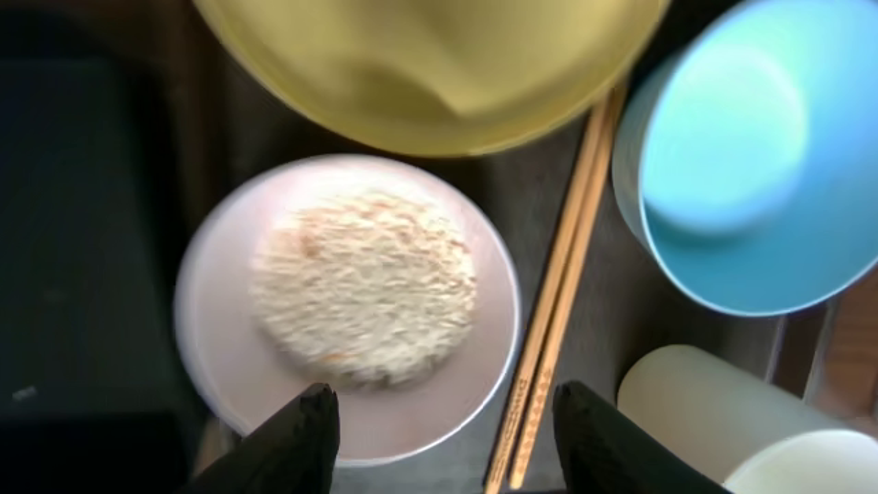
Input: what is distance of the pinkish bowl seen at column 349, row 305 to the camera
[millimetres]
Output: 201 millimetres.
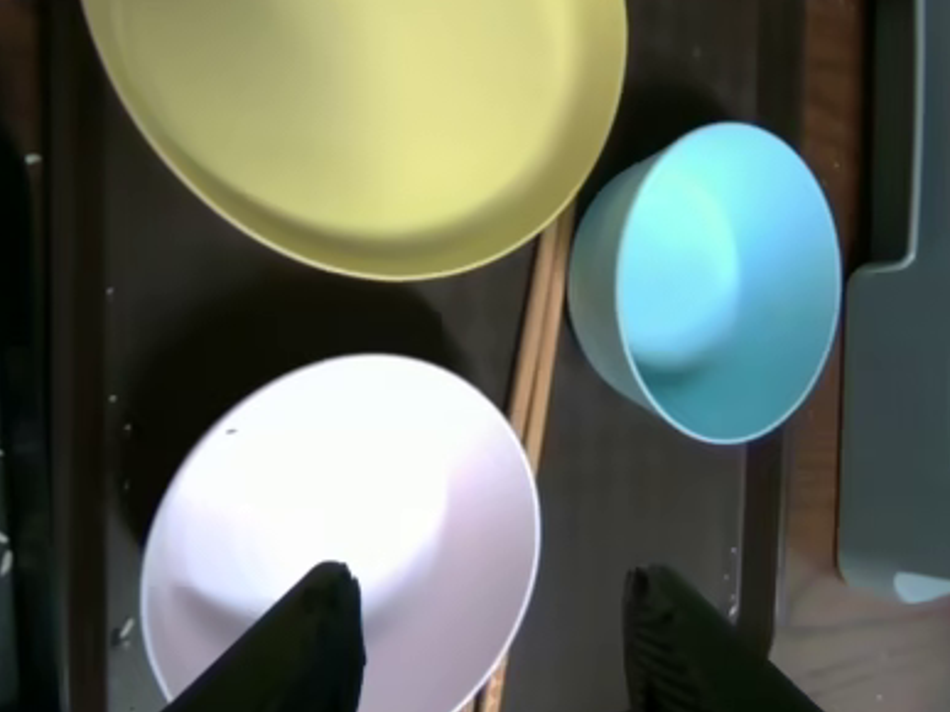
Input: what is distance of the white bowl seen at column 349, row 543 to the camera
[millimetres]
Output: 273 millimetres.
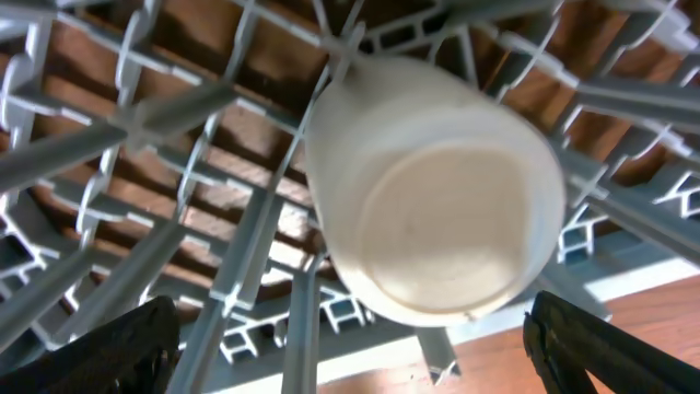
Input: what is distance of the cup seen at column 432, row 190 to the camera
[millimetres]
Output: 87 millimetres.
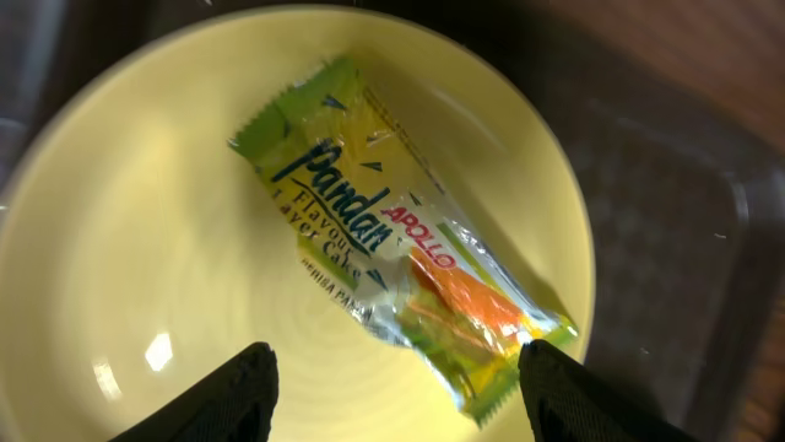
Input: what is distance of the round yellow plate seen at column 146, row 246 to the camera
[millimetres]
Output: 124 millimetres.
